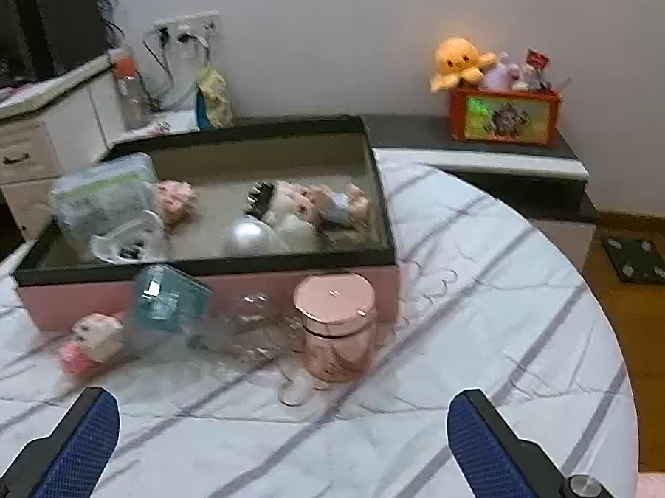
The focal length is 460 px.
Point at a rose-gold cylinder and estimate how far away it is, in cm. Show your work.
Pixel: (335, 308)
Edge pixels: (332, 275), (341, 381)
Size in the image = sqrt((341 - 332)**2 + (381 - 275)**2) = 106 px
True size ~ 6.2 cm
Distance = focal length * true size / size in the image = 460 * 6.2 / 106 = 26.9 cm
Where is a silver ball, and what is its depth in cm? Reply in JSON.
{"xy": [249, 237], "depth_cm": 31.5}
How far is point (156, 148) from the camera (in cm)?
47.5
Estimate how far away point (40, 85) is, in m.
1.156
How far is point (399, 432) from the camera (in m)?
0.229
